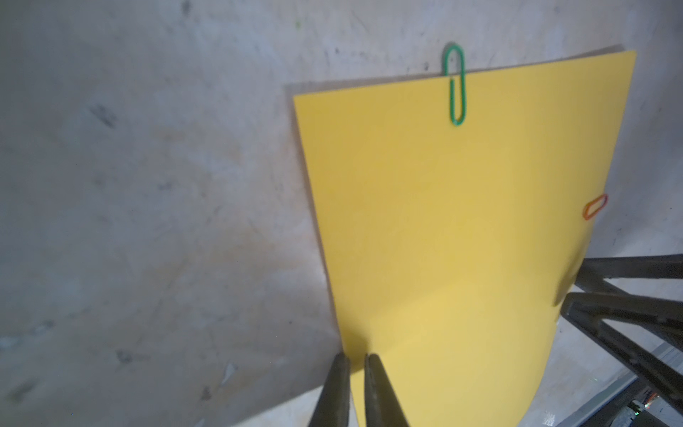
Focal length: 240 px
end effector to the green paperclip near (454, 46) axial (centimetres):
2
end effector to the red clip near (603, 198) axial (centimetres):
6
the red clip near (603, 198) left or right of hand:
right
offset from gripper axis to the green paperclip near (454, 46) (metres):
0.03 to the right / 0.10 up
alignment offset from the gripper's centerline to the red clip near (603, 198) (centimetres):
14 to the right / 4 up
